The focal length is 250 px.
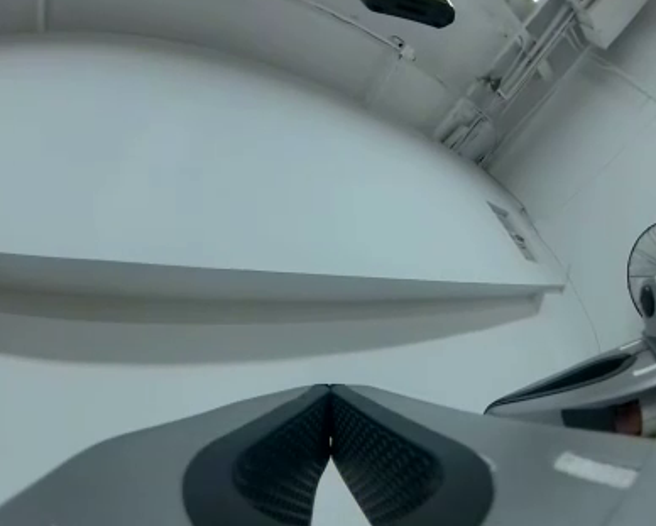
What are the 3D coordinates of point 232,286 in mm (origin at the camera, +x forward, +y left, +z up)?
(591, 229, -56)

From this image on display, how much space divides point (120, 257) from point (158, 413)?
327 mm

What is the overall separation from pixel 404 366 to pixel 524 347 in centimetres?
98.5

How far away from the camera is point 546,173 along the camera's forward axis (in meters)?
2.055

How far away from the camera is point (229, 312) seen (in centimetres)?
63.6

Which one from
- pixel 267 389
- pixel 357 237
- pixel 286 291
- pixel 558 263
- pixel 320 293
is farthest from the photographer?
pixel 558 263

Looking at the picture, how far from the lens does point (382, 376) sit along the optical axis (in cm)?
72.5

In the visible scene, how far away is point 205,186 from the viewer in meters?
0.628

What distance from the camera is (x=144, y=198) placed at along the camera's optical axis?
0.523 m

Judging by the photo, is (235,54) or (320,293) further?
(235,54)

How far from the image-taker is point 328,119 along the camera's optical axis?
128.2 cm

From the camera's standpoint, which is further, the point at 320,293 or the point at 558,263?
the point at 558,263

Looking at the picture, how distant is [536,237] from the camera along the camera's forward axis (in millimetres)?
2066

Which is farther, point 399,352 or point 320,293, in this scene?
point 399,352

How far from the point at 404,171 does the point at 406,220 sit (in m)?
0.467

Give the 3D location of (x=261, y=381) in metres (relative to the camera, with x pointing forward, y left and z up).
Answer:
(0.572, 0.162, -0.285)

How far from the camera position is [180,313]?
1.883 ft

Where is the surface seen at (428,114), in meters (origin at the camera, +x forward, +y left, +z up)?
(2.051, -0.910, 1.368)

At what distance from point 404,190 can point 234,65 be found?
4.043ft

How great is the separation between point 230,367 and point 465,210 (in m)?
1.485

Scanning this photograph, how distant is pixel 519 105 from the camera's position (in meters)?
2.150

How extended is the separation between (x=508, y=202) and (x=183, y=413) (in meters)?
2.930

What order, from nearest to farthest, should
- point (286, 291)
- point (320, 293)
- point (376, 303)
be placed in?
point (286, 291), point (320, 293), point (376, 303)
